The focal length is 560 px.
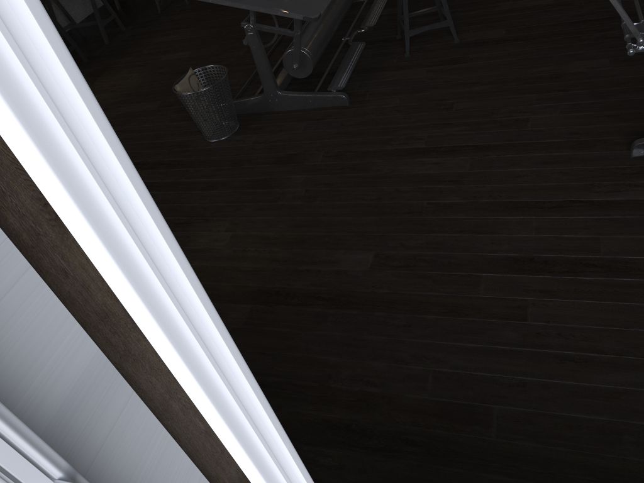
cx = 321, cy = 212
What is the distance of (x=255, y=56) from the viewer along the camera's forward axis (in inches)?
133

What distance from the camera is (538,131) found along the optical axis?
2.74 meters

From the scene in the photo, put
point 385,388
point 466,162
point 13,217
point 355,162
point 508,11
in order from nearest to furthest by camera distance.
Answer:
point 13,217, point 385,388, point 466,162, point 355,162, point 508,11

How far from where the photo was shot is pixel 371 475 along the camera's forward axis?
1664mm

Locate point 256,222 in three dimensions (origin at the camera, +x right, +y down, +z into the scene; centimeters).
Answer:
(-32, 5, 276)

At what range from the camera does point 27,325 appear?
24.0 inches

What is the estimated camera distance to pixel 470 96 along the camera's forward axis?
3.14 metres

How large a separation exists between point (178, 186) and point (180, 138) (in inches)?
22.8

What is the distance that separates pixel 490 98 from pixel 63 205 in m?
3.12

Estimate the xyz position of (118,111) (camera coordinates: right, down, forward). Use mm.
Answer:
(-1561, -778, 4275)

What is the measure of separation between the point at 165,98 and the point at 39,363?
3.85 metres

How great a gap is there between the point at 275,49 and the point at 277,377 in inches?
120

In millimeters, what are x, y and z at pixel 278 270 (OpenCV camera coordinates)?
(-189, 256, 2448)

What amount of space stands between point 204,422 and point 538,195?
187 centimetres

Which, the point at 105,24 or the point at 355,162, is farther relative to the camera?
the point at 105,24

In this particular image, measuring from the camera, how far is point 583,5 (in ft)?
12.0

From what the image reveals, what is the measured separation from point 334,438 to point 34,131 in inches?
70.0

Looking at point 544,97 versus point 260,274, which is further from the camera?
point 544,97

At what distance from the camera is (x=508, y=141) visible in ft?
8.98

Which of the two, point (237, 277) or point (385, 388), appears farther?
point (237, 277)

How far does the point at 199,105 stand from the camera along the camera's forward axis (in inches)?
130

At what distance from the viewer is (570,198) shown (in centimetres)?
234

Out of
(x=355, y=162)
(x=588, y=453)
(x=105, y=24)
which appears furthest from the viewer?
(x=105, y=24)
